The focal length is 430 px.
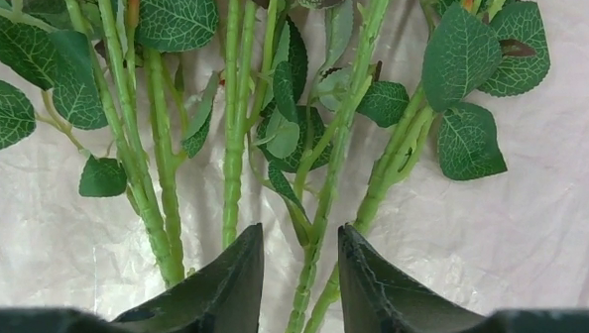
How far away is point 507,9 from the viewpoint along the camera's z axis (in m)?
0.172

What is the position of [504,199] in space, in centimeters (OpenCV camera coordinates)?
(9.1, 1.4, 18.3)

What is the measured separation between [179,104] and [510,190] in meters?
0.144

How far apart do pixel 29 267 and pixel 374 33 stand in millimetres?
165

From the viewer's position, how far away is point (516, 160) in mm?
185

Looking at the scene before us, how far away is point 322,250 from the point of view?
179 mm

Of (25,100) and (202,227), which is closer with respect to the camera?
(25,100)

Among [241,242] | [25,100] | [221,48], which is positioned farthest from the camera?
[221,48]

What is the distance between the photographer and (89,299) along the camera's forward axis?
0.176m

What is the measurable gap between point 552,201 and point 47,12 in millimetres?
211

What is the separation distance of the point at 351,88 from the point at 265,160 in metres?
0.047

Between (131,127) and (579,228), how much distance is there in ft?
0.607

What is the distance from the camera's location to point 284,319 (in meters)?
0.179

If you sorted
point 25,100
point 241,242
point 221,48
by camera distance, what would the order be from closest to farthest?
point 241,242 → point 25,100 → point 221,48

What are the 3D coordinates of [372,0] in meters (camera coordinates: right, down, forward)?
(0.028, -0.059, 0.155)

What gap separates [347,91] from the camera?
0.516 feet

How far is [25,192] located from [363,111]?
5.51 inches

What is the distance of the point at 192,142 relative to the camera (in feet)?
0.521

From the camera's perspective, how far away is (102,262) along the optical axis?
0.177 metres

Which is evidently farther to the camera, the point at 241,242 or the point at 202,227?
the point at 202,227

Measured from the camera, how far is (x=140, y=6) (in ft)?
0.496

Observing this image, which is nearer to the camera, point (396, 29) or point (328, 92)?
point (328, 92)

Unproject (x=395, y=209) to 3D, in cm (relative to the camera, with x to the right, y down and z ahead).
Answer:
(4.3, 1.8, 18.2)
